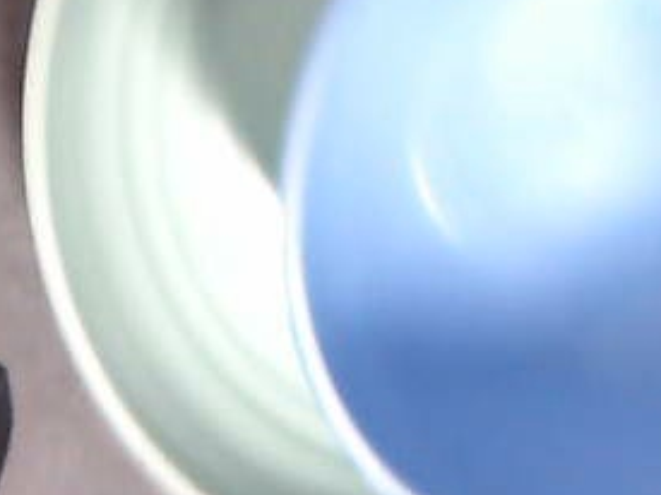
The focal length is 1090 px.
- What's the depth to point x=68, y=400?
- About 21.6 cm.
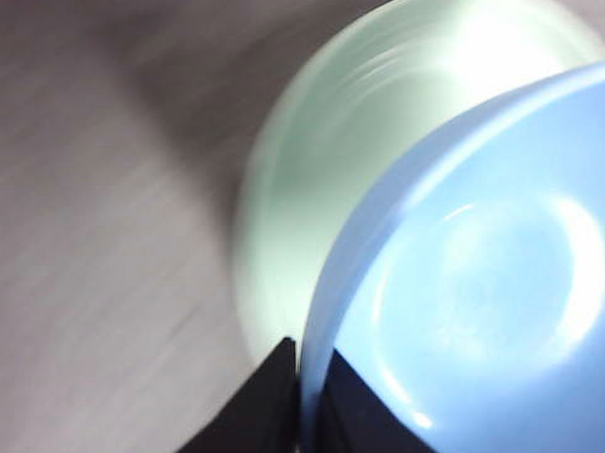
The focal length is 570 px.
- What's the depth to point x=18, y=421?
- About 21.9 cm.
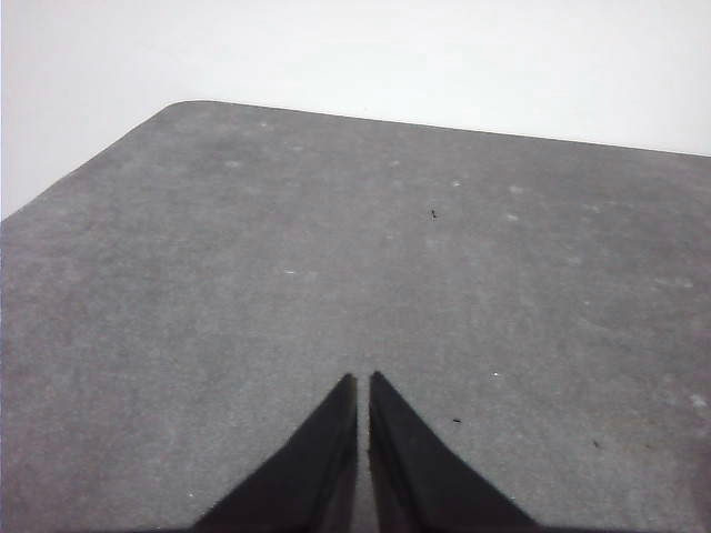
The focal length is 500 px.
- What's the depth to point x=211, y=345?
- About 30.3 cm.
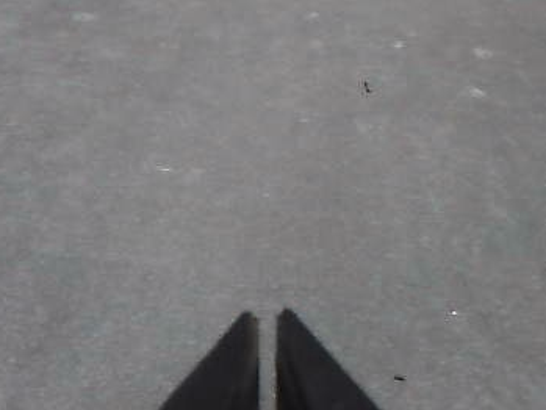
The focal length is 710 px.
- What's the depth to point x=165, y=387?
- About 26.3 cm.
